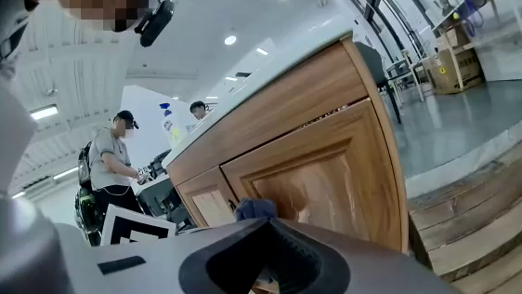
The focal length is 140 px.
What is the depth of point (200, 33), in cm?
356.7
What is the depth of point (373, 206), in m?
0.164
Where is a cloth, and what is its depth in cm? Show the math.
Location: (250, 208)
Edge pixels: (235, 210), (275, 206)
Apparent span = sqrt((275 - 235)^2 + (210 - 206)^2) = 40 px
True span: about 6.5 cm
Distance = focal length * true span / apparent span = 140 * 6.5 / 40 = 22.8 cm
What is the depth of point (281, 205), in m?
0.247
